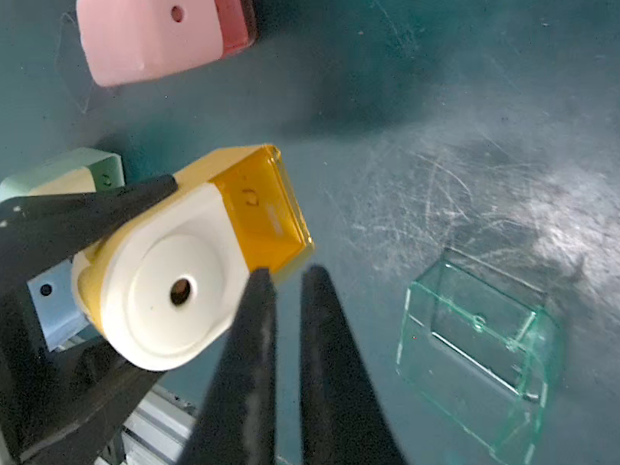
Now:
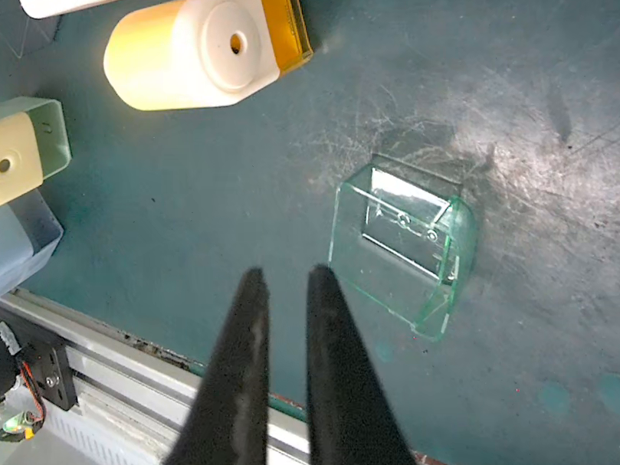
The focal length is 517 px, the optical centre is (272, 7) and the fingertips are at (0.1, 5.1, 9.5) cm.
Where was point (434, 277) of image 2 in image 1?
[513, 391]
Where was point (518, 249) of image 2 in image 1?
[612, 373]
